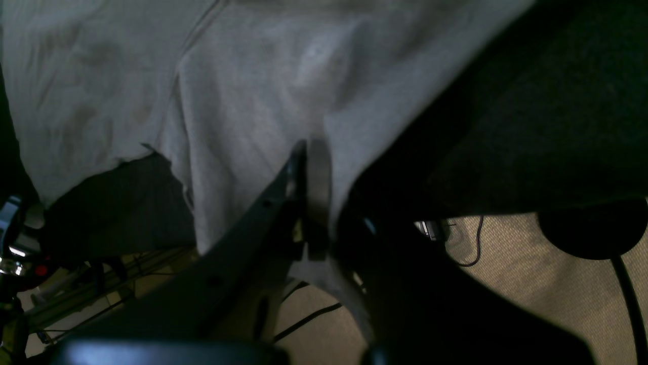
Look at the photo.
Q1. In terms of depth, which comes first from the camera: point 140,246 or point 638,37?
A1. The nearer to the camera, of point 140,246 and point 638,37, is point 638,37.

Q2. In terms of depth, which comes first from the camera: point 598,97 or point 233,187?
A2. The nearer to the camera, of point 598,97 and point 233,187, is point 598,97.

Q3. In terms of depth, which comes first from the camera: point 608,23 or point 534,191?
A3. The nearer to the camera, of point 608,23 and point 534,191, is point 608,23.

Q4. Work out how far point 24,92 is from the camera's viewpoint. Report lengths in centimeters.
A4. Point 24,92 is at a depth of 32.8 centimetres.

